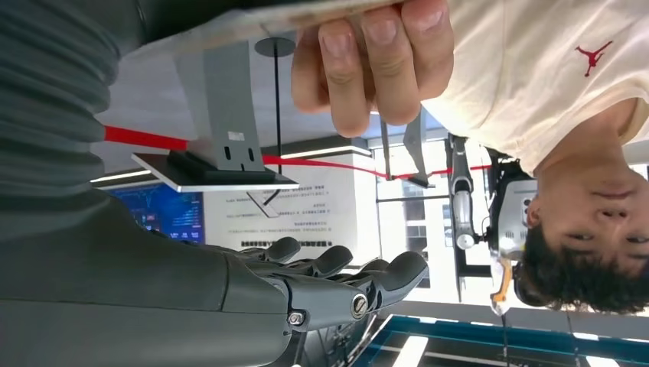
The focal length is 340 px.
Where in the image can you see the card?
(260, 24)

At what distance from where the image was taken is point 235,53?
1.205 meters

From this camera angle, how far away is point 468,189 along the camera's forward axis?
1686 millimetres
